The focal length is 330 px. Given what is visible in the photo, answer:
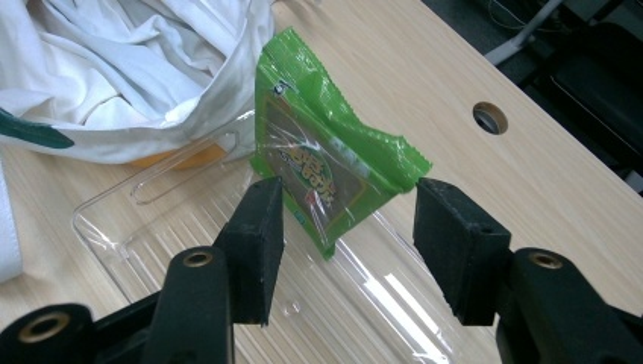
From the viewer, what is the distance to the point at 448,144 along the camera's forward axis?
37.7 cm

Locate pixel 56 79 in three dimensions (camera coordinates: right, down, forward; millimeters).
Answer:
(-241, -93, 298)

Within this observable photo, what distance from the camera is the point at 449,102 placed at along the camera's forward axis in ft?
1.331

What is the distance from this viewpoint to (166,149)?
22.8 centimetres

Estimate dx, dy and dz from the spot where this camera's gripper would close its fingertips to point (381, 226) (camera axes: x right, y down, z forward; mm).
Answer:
(49, 37, 204)

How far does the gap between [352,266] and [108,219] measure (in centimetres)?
20.8

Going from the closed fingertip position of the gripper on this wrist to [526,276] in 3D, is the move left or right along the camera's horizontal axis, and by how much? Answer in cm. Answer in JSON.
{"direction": "right", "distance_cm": 3.1}

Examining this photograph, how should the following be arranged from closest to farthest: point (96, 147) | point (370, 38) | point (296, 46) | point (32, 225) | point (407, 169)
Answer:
point (407, 169)
point (296, 46)
point (96, 147)
point (32, 225)
point (370, 38)

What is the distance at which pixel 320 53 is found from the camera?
393 mm

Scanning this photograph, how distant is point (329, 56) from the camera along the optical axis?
1.295 feet

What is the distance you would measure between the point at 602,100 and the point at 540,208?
0.687m

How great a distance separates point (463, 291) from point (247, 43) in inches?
8.81

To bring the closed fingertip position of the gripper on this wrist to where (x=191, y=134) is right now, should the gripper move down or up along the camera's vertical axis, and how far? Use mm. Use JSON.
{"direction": "up", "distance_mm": 39}

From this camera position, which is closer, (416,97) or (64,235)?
(64,235)

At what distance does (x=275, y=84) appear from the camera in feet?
0.610

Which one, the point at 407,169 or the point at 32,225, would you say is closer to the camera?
the point at 407,169

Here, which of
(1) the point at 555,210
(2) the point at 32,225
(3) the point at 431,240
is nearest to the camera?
(3) the point at 431,240

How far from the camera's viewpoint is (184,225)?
278 millimetres

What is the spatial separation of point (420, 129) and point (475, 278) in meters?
0.325

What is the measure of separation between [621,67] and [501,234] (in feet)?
3.669

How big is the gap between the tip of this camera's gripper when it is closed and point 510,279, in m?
0.055

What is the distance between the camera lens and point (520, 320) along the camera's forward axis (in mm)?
66

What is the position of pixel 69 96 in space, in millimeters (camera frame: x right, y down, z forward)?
(-227, -77, 294)

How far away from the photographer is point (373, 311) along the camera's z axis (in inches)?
11.06

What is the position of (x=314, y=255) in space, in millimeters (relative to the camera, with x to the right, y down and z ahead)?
(-6, 65, 291)

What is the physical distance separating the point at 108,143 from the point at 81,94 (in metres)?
0.123

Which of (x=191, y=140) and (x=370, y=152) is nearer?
(x=370, y=152)
